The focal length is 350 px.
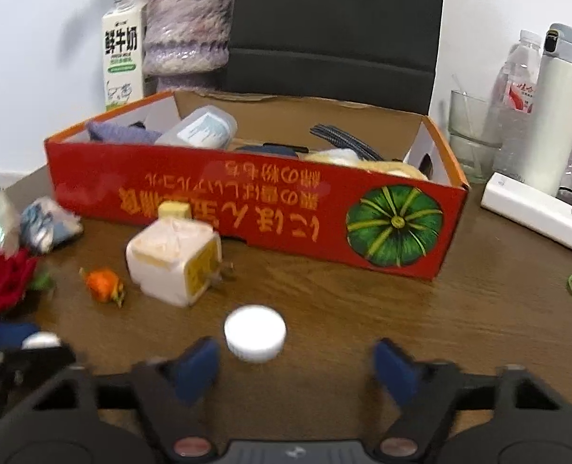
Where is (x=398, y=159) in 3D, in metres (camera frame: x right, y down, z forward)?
(0.137, -0.091, 0.409)

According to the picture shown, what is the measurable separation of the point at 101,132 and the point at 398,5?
34.0cm

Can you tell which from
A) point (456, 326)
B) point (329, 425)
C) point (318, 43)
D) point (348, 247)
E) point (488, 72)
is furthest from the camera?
point (488, 72)

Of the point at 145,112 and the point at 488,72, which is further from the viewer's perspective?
the point at 488,72

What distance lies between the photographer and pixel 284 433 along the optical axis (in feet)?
0.431

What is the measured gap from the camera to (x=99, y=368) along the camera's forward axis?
0.151 m

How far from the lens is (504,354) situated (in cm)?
16.9

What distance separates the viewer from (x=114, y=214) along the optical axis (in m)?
0.263

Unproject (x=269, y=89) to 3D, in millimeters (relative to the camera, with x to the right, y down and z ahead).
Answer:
(-21, -181, 420)

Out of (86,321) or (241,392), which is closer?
(241,392)

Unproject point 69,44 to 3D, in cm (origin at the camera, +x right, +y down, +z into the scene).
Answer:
(-46.6, -41.4, 57.3)

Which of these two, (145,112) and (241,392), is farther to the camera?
(145,112)

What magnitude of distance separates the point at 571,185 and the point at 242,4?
536 mm

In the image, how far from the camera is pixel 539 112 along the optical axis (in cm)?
31.4

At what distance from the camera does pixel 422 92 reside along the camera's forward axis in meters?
0.365

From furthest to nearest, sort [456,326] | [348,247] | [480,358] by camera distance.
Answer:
[348,247] > [456,326] > [480,358]

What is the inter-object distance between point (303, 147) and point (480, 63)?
30.2 centimetres

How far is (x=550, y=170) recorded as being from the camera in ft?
1.073

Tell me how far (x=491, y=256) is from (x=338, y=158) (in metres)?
0.154

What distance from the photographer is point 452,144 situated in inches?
15.94

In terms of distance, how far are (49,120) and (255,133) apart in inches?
23.77

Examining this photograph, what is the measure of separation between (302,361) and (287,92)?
0.346 m

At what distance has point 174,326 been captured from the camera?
18.1 centimetres
